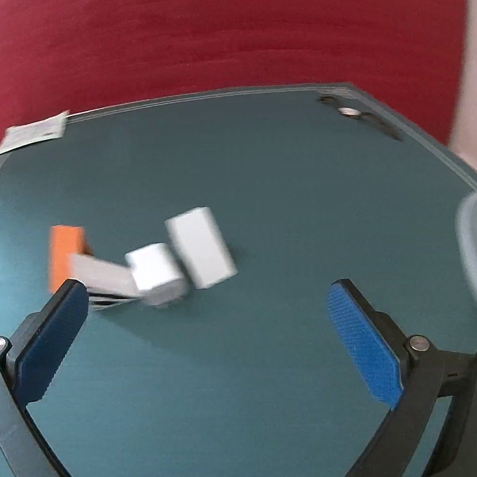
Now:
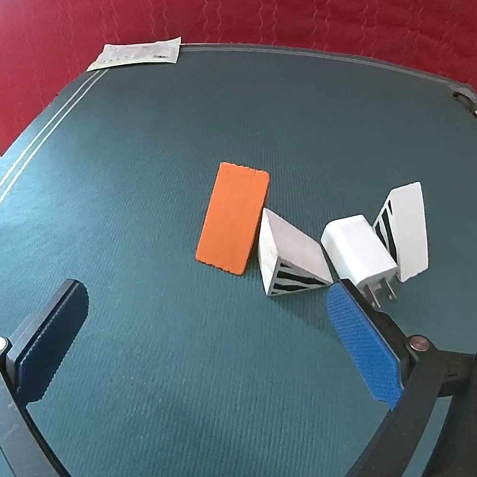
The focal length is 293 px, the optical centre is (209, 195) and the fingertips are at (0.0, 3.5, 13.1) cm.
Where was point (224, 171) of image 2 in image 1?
[55, 232]
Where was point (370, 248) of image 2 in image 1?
[156, 267]
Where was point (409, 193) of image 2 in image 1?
[193, 218]
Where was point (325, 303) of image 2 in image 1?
[137, 311]
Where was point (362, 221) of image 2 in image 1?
[158, 247]
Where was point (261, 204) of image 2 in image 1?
[77, 250]
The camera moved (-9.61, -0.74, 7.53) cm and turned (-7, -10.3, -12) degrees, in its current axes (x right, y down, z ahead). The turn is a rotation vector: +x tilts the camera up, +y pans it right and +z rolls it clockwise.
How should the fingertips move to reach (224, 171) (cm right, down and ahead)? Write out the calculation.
In image 1: (55, 232)
Lens distortion: too large to triangulate
Estimated depth ≈ 16.4 cm
Right of the camera = (x - centre x) * depth / focal length = (224 - 209) * 16.4 / 293 = 0.8 cm
Down from the camera = (y - centre y) * depth / focal length = (171 - 195) * 16.4 / 293 = -1.3 cm
Offset = (right, down, depth) - fingertips = (0.8, -1.3, 16.4) - (0.0, 3.5, 13.1) = (0.8, -4.8, 3.3) cm
If I closed now, would that point be between the fingertips? no
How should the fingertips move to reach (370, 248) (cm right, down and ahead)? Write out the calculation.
In image 1: (156, 267)
Lens distortion: too large to triangulate
Estimated depth ≈ 14.1 cm
Right of the camera ≈ 8.8 cm
Down from the camera ≈ 2.9 cm
Offset = (right, down, depth) - fingertips = (8.8, 2.9, 14.1) - (0.0, 3.5, 13.1) = (8.8, -0.6, 1.0) cm
If I closed now, would that point be between the fingertips? no
